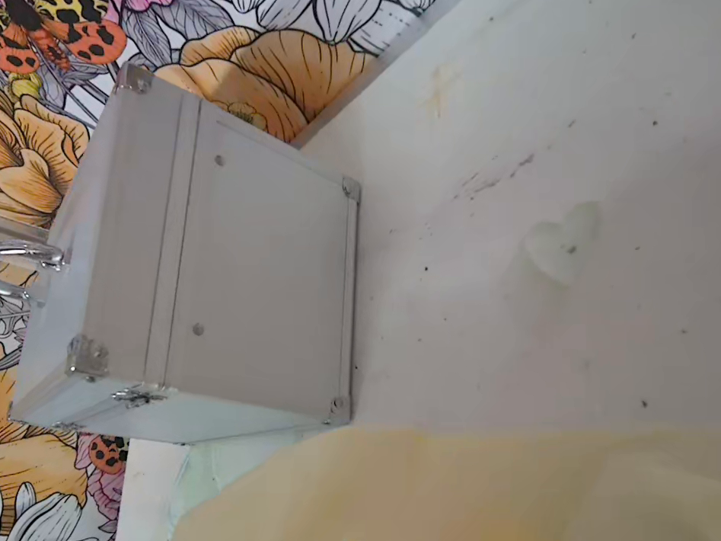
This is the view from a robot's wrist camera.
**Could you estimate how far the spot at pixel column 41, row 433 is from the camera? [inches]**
24.0

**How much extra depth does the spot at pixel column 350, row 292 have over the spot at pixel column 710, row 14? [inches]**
4.3

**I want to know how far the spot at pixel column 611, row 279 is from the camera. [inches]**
8.5

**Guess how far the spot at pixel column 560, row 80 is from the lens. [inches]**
10.5

